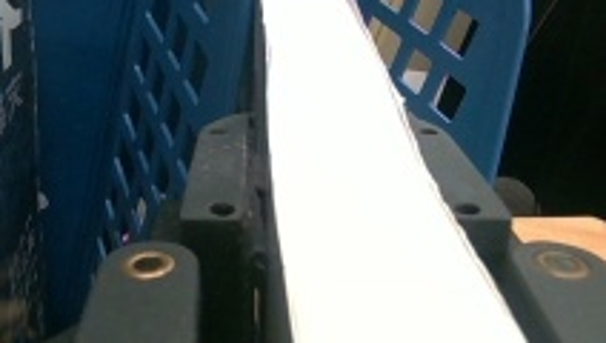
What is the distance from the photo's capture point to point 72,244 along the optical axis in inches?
9.66

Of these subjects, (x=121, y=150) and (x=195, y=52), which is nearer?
(x=195, y=52)

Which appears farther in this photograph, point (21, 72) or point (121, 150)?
point (121, 150)

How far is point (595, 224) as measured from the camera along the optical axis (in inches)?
27.78

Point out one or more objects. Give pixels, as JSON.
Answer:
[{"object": "pale blue cover", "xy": [364, 218]}]

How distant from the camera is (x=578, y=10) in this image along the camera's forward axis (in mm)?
1485

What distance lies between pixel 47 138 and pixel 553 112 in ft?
5.29

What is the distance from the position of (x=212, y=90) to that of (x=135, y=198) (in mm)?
75

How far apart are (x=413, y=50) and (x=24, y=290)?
0.493 ft

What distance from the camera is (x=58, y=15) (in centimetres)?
19.3

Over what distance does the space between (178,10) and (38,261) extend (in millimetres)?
111

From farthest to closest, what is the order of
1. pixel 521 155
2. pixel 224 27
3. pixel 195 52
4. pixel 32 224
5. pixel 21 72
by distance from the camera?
pixel 521 155
pixel 32 224
pixel 21 72
pixel 195 52
pixel 224 27

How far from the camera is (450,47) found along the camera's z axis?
0.656 feet

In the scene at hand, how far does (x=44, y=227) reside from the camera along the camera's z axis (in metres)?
0.24

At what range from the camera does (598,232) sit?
2.261 ft

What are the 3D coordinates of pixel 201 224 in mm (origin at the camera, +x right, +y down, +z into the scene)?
(-13, 7, 78)

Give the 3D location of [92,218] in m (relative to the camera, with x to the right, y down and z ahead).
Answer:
(-0.082, 0.018, 0.237)

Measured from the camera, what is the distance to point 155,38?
0.18 metres
